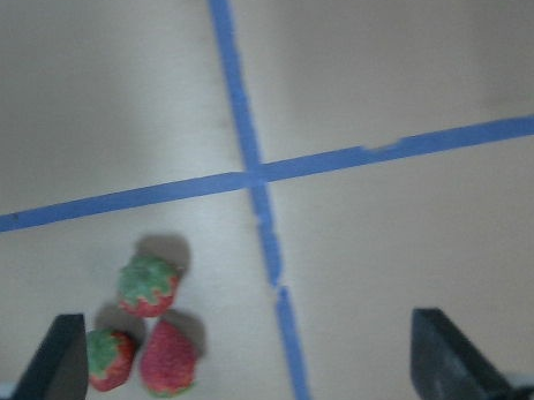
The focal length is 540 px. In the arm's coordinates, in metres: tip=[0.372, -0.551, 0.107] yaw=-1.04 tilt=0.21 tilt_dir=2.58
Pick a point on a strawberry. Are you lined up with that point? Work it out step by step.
Strawberry: at (168, 357)
Going straight down, the gripper lands at: (273, 199)
Error right in the picture: about -0.054 m
Error up in the picture: about -0.083 m
Picture right, in the arm's axes = (cos(yaw), sin(yaw)) = (cos(-1.04), sin(-1.04)) = (0.506, -0.862)
Picture up, in the arm's axes = (-sin(yaw), cos(yaw)) = (0.862, 0.506)
Move = error right * picture right + error up * picture up = -0.054 * (0.506, -0.862) + (-0.083) * (0.862, 0.506) = (-0.099, 0.005) m
Goal = tip + move = (0.372, -0.551) + (-0.099, 0.005) = (0.273, -0.546) m
Distance to move = sqrt((-0.099)^2 + 0.005^2) = 0.099 m
Lined up (within 0.02 m)? 0.099 >= 0.02, so no
